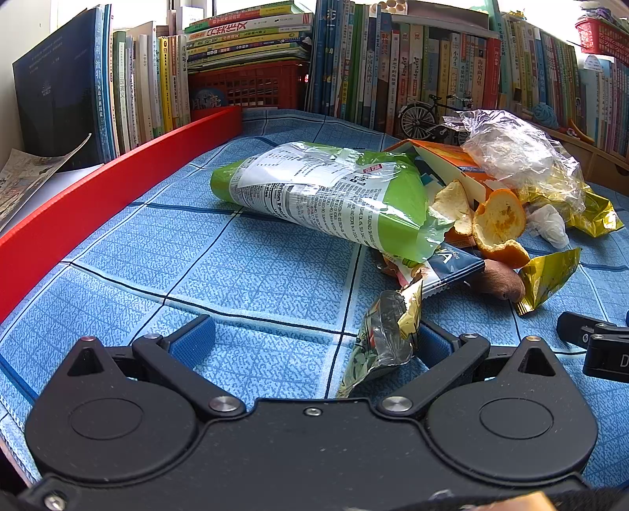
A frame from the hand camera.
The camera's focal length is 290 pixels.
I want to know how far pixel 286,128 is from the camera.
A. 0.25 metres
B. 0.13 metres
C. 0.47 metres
C
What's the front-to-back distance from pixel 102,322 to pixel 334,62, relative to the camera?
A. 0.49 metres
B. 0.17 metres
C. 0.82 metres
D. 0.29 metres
D
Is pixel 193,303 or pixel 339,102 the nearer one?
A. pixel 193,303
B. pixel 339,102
A
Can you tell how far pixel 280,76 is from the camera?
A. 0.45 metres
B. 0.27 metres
A
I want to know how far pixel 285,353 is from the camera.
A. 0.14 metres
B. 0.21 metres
A
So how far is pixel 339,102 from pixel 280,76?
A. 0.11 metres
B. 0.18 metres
A
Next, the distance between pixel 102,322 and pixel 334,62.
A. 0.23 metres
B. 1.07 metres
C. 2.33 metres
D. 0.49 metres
D
